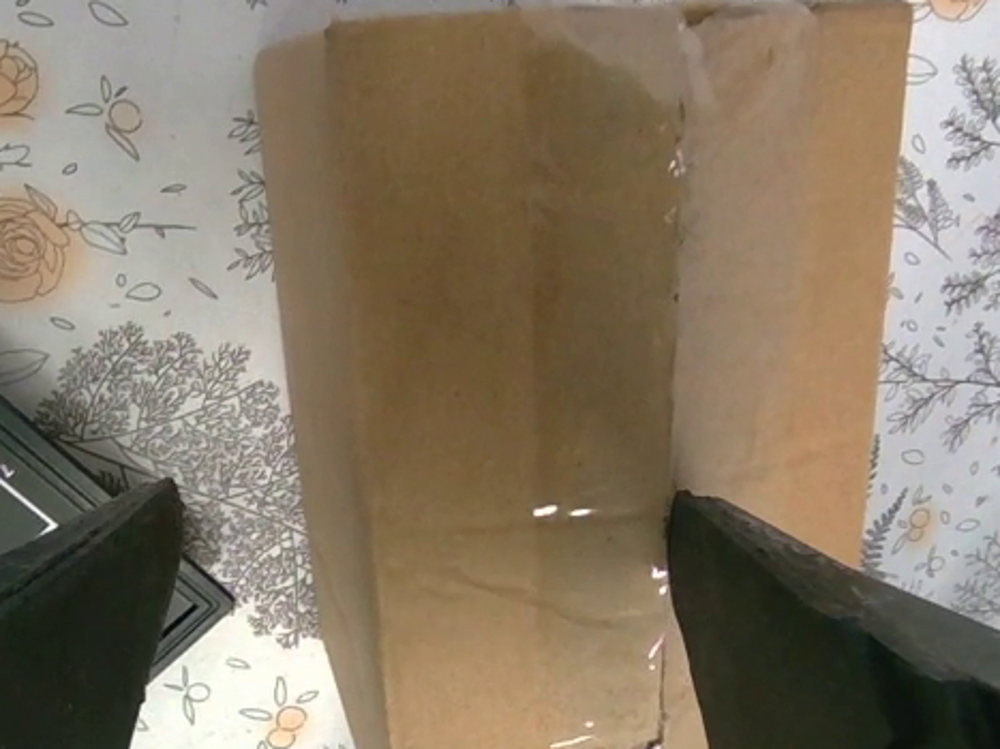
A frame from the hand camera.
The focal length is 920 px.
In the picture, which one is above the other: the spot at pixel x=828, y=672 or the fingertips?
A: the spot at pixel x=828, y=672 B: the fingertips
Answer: B
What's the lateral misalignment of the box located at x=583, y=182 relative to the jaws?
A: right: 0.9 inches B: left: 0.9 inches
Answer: A
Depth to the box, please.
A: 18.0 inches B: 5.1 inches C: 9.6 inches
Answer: B
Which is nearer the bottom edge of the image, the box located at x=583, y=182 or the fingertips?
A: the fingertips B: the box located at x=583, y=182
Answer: A
